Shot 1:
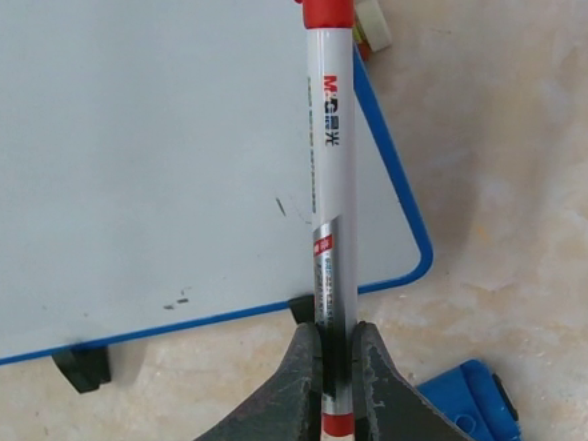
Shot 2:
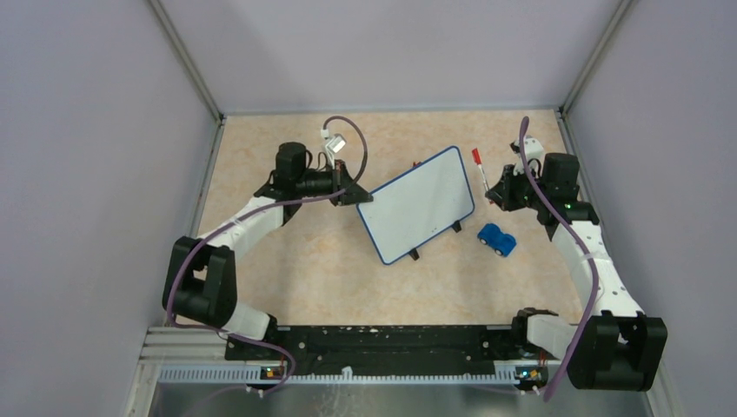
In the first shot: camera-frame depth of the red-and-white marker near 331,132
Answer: about 5 inches
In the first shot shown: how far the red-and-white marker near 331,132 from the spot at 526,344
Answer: about 8 inches
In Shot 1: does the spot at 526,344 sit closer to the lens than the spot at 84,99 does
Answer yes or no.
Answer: no
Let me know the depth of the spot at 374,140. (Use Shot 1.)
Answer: about 9 inches
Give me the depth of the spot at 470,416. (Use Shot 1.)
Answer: about 10 inches
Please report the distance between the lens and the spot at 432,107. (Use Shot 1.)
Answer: about 13 inches
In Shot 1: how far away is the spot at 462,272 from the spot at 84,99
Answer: about 8 inches
